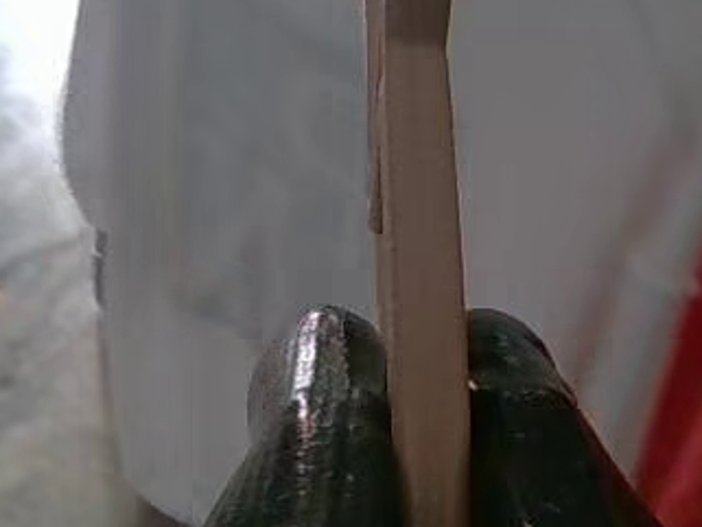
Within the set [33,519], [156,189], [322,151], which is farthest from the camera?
[33,519]

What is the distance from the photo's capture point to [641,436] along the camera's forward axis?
1.422ft

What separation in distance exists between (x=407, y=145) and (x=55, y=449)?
91.5 centimetres

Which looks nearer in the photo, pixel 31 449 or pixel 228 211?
pixel 228 211

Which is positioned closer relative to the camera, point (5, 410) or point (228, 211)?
point (228, 211)

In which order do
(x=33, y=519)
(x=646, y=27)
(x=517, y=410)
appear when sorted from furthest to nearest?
(x=33, y=519) → (x=646, y=27) → (x=517, y=410)

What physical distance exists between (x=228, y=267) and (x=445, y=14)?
21.35 inches

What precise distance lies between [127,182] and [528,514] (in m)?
0.604

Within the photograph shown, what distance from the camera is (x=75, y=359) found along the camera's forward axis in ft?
3.290

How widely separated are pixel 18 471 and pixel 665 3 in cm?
77.7

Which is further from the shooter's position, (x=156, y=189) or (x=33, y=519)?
(x=33, y=519)

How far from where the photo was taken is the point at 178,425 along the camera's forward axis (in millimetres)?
752

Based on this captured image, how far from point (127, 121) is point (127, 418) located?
0.311 metres

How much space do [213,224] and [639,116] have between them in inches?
12.62

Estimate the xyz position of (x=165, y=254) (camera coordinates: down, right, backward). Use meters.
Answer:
(-0.006, -0.136, -0.650)

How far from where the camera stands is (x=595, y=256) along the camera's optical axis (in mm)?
399

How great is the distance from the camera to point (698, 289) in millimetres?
389

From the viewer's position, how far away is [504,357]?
76 millimetres

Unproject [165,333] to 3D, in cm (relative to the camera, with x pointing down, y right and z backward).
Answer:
(5.6, -14.6, -69.4)

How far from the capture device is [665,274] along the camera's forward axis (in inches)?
15.27

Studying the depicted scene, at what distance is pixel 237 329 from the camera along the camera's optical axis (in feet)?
2.107

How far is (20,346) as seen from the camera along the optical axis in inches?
39.65

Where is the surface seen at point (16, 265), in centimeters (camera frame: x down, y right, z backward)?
(0.4, -41.8, -110.2)
